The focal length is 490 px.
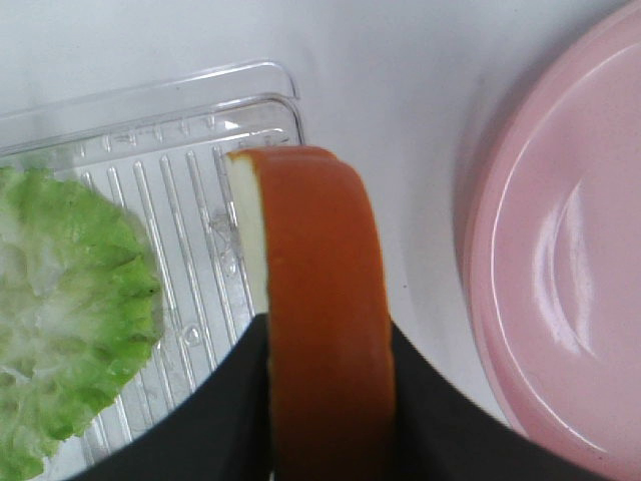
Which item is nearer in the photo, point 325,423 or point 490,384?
point 325,423

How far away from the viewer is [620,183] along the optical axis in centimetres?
19.9

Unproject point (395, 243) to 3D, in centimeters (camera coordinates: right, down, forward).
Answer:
(3.2, 1.0, 20.8)

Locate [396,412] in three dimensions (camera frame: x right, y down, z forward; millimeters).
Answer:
(13, 31, 81)

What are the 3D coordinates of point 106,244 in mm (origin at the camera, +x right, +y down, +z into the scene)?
(-86, 10, 203)

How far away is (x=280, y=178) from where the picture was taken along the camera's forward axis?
8.8cm

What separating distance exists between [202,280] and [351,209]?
139 mm

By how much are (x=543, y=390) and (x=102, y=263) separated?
0.187 meters

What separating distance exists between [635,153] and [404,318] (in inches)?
4.44

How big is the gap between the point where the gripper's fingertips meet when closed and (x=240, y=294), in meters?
0.097

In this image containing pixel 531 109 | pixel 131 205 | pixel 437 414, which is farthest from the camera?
pixel 131 205

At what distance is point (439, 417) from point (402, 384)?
0.44 inches

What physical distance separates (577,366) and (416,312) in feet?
0.226

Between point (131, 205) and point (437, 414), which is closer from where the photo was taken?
point (437, 414)

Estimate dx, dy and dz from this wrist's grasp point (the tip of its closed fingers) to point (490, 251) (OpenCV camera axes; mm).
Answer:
(66, -19, 70)

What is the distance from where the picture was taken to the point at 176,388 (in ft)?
0.710

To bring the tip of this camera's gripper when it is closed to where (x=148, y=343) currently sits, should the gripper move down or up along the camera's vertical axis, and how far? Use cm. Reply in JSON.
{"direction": "down", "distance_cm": 2.1}

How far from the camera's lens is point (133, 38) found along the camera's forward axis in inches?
7.84

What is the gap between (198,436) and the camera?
0.070 m

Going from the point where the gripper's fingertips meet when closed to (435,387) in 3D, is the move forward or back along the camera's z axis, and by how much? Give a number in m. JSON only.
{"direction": "back", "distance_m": 0.037}

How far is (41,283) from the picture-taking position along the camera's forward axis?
196 millimetres

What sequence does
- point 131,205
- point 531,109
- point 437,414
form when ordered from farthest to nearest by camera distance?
point 131,205
point 531,109
point 437,414

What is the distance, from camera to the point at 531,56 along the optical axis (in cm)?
19.9

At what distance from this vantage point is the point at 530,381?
0.203m

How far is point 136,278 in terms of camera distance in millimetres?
206

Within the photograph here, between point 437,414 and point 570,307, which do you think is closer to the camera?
point 437,414

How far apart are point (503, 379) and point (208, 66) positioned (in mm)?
174
